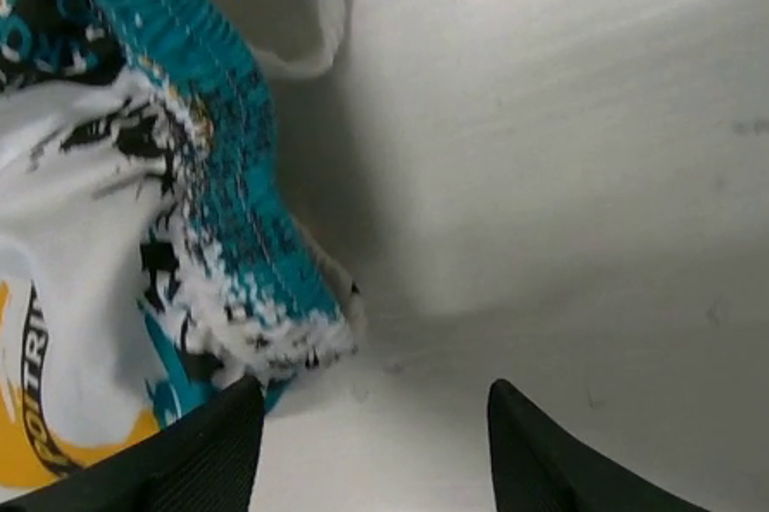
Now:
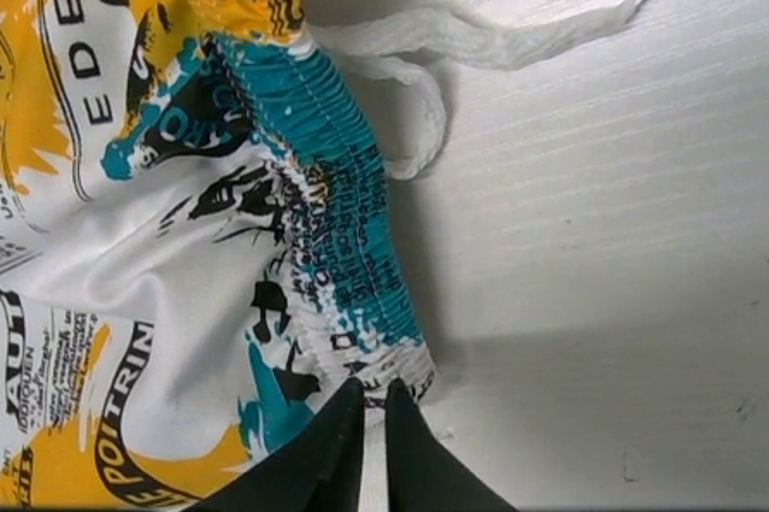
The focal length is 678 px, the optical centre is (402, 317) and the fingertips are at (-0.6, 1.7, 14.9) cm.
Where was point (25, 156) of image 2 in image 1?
out of view
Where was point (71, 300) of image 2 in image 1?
out of view
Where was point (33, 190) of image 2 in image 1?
out of view
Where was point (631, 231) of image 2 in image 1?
[571, 108]
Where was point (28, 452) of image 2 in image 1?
out of view
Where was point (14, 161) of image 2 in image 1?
out of view
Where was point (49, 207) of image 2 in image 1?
out of view
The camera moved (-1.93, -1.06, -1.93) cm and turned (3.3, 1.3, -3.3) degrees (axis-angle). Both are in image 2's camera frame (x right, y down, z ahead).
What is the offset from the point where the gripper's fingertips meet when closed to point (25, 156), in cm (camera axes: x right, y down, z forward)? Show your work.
In image 1: out of view, so can't triangulate
Depth by eye ≈ 15.0 cm
Right of the camera ≈ -8.5 cm
Down from the camera ≈ -3.6 cm
Offset = (right, down, depth) - fingertips = (-8.5, -3.6, 15.0) - (-0.6, 1.7, 14.9) = (-7.9, -5.3, 0.1) cm
Between the fingers? no
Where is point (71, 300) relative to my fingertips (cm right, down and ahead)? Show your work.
In image 1: out of view, so can't triangulate
Depth by eye ≈ 17.6 cm
Right of the camera = (x - centre x) * depth / focal length = (71 - 402) * 17.6 / 678 = -8.6 cm
Down from the camera = (y - centre y) * depth / focal length = (300 - 317) * 17.6 / 678 = -0.4 cm
Offset = (right, down, depth) - fingertips = (-8.6, -0.4, 17.6) - (-0.6, 1.7, 14.9) = (-8.0, -2.1, 2.7) cm
Between the fingers? no
